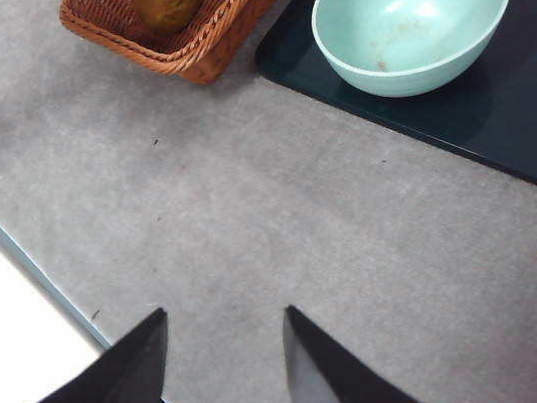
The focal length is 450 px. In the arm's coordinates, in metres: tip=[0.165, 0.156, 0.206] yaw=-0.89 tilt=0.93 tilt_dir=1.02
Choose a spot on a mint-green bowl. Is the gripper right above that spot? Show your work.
Mint-green bowl: pixel (397, 33)
Spot straight below the gripper: (347, 396)
Offset right in the picture: about 0.072 m
Offset up in the picture: about 0.256 m
Picture right, in the arm's axes = (cos(yaw), sin(yaw)) = (cos(-0.89), sin(-0.89)) = (0.629, -0.777)
Picture up, in the arm's axes = (-sin(yaw), cos(yaw)) = (0.777, 0.629)
Move = offset right * picture right + offset up * picture up = 0.072 * (0.629, -0.777) + 0.256 * (0.777, 0.629) = (0.244, 0.105) m
Target = tip + move = (0.165, 0.156) + (0.244, 0.105) = (0.409, 0.261) m
Length of the move = sqrt(0.244^2 + 0.105^2) = 0.266 m
Lined up (within 0.02 m)? 0.266 >= 0.02, so no
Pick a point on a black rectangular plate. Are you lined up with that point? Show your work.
Black rectangular plate: pixel (480, 118)
Spot straight below the gripper: (347, 396)
Offset right in the picture: about 0.109 m
Offset up in the picture: about 0.168 m
Picture right, in the arm's axes = (cos(yaw), sin(yaw)) = (cos(-0.89), sin(-0.89)) = (0.629, -0.777)
Picture up, in the arm's axes = (-sin(yaw), cos(yaw)) = (0.777, 0.629)
Move = offset right * picture right + offset up * picture up = 0.109 * (0.629, -0.777) + 0.168 * (0.777, 0.629) = (0.199, 0.021) m
Target = tip + move = (0.165, 0.156) + (0.199, 0.021) = (0.364, 0.177) m
Length of the move = sqrt(0.199^2 + 0.021^2) = 0.200 m
Lined up (within 0.02 m)? 0.200 >= 0.02, so no
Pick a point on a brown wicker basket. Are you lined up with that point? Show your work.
Brown wicker basket: pixel (98, 12)
Spot straight below the gripper: (347, 396)
Offset right in the picture: about -0.191 m
Offset up in the picture: about 0.358 m
Picture right, in the arm's axes = (cos(yaw), sin(yaw)) = (cos(-0.89), sin(-0.89)) = (0.629, -0.777)
Picture up, in the arm's axes = (-sin(yaw), cos(yaw)) = (0.777, 0.629)
Move = offset right * picture right + offset up * picture up = -0.191 * (0.629, -0.777) + 0.358 * (0.777, 0.629) = (0.158, 0.374) m
Target = tip + move = (0.165, 0.156) + (0.158, 0.374) = (0.323, 0.530) m
Length of the move = sqrt(0.158^2 + 0.374^2) = 0.406 m
Lined up (within 0.02 m)? 0.406 >= 0.02, so no
